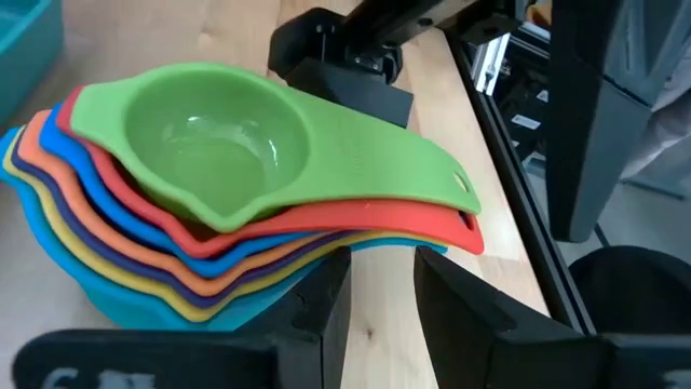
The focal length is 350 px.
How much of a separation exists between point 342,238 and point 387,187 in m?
0.02

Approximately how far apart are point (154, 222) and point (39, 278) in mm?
75

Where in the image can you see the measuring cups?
(216, 205)

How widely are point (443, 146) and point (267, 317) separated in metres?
0.23

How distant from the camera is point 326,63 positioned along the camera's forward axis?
0.530 feet

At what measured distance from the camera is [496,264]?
8.59 inches

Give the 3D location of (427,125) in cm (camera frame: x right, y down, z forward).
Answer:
(6.2, -5.7, 27.5)

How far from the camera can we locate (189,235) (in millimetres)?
84

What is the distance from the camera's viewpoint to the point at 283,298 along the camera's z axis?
70 mm

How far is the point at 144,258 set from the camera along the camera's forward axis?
84mm

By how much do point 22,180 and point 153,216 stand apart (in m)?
0.04

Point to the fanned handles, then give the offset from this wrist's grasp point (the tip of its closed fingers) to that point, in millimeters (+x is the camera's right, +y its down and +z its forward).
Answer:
(410, 211), offset (7, -15, -11)

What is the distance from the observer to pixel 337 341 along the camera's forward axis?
7.5cm

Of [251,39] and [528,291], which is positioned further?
[251,39]

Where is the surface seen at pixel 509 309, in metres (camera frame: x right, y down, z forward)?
(0.030, 0.021, 0.066)

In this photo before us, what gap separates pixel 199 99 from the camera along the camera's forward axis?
0.333ft

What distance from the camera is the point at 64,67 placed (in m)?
0.17

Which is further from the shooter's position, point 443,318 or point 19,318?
point 19,318

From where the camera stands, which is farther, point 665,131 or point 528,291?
point 665,131
